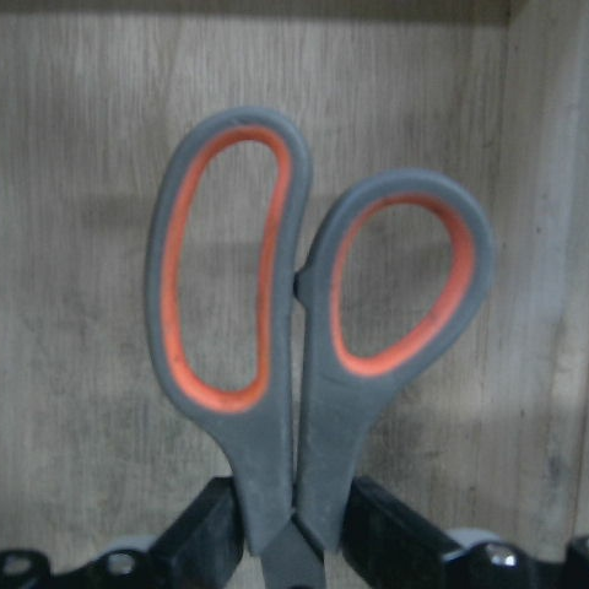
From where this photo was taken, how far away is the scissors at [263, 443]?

0.133 metres

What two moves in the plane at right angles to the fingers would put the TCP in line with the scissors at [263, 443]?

0.008 metres to the left, then 0.026 metres up

